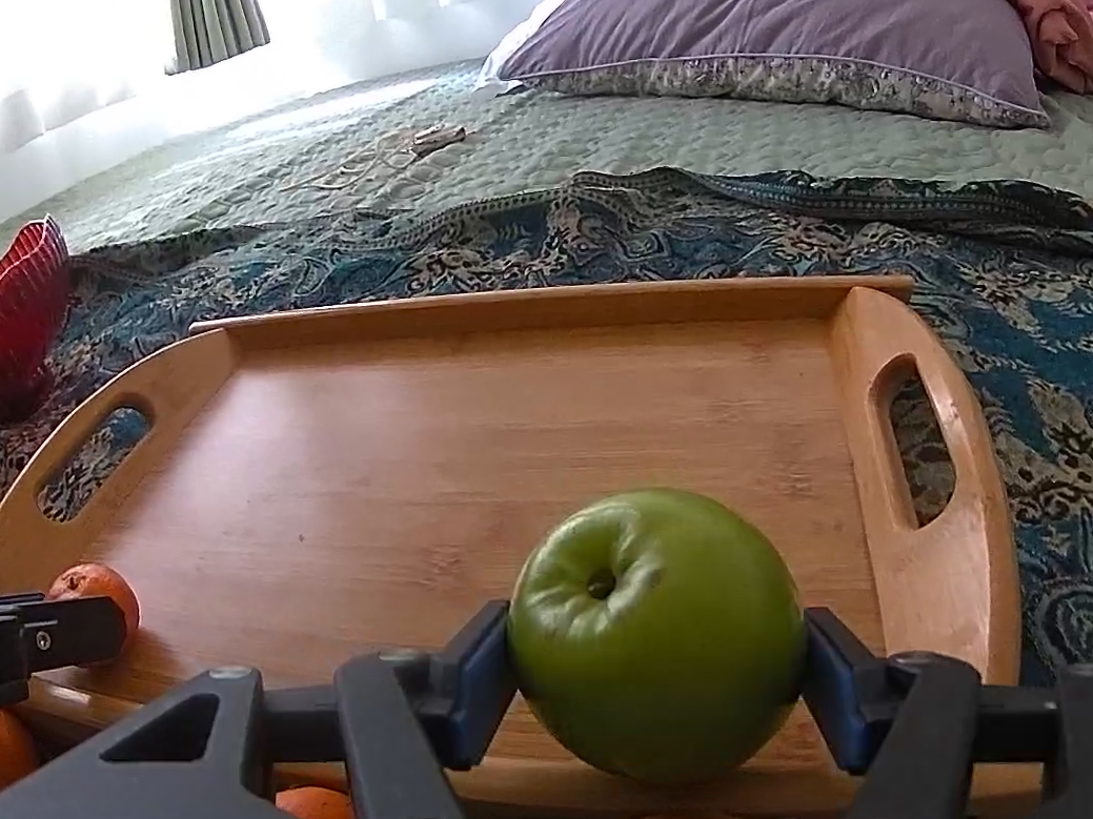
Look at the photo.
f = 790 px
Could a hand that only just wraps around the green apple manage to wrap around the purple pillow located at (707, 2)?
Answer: no
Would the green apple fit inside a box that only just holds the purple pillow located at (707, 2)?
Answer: yes
